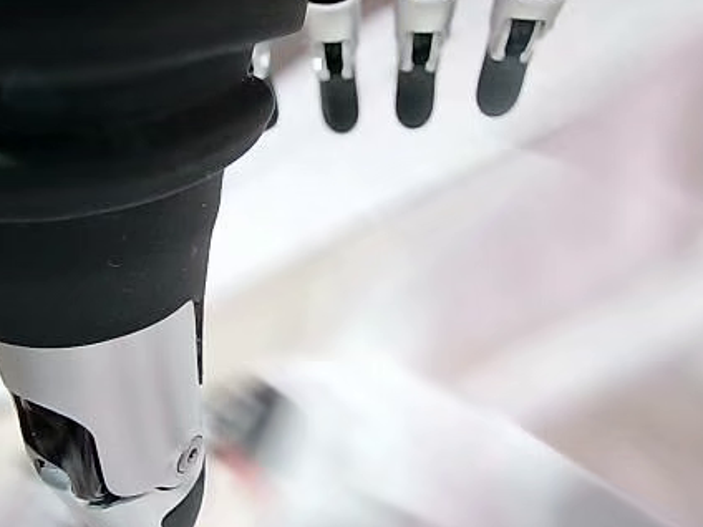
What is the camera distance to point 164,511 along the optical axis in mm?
86

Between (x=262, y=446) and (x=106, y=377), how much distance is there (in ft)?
0.53

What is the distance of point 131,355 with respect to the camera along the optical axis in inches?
2.63

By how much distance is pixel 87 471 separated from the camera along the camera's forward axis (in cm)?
7.5

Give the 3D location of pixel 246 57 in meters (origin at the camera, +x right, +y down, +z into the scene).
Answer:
(-0.012, -0.024, 0.060)

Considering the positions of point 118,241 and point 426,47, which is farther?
point 426,47

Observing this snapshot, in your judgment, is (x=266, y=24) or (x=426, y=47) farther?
(x=426, y=47)

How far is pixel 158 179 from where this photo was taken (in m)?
0.05

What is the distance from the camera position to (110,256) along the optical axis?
5.7 centimetres

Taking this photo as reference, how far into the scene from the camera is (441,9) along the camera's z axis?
0.15 m

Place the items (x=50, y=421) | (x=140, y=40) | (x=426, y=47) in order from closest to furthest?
(x=140, y=40), (x=50, y=421), (x=426, y=47)

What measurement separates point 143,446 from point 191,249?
0.03 m

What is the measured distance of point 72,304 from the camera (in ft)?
0.19

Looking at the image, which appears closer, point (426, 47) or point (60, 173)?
point (60, 173)

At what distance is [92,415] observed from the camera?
0.229ft

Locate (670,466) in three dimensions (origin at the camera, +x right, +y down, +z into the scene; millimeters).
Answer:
(83, 53, 140)

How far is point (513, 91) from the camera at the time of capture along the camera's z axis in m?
0.17

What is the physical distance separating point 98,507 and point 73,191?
0.183ft

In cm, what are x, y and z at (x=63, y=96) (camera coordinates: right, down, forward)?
(-2.5, -1.5, 4.5)

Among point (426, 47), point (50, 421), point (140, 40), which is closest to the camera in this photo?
point (140, 40)

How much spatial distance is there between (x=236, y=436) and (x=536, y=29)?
0.20 m

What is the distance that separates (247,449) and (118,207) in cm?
19.2
